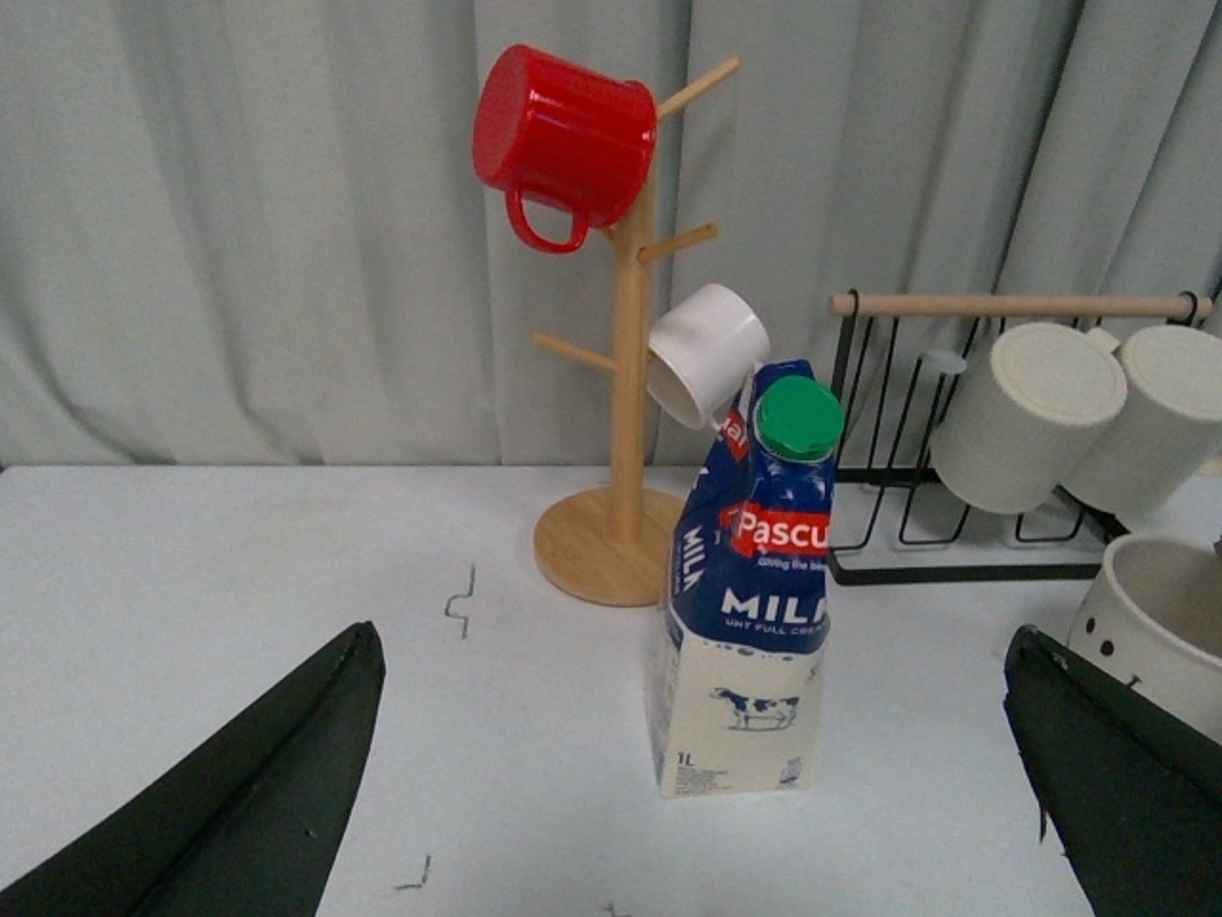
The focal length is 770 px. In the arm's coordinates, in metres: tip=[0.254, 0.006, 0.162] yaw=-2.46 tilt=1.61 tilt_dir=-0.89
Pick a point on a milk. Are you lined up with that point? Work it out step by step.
Milk: at (749, 633)
Where the gripper would land if it went straight down: below the picture
Offset right in the picture ≈ 0.051 m
Offset up in the picture ≈ 0.153 m
Picture right, in the arm's axes = (cos(yaw), sin(yaw)) = (cos(-2.46), sin(-2.46)) = (-0.777, -0.630)
Picture up, in the arm's axes = (-sin(yaw), cos(yaw)) = (0.630, -0.777)
Move = offset right × picture right + offset up × picture up = 0.051 × (-0.777, -0.630) + 0.153 × (0.630, -0.777) = (0.057, -0.151) m
Target = tip + move = (0.254, 0.006) + (0.057, -0.151) = (0.311, -0.145) m
Length of the move = √(0.057² + (-0.151)²) = 0.161 m
Lined up (within 0.02 m)? 0.161 ≥ 0.02, so no
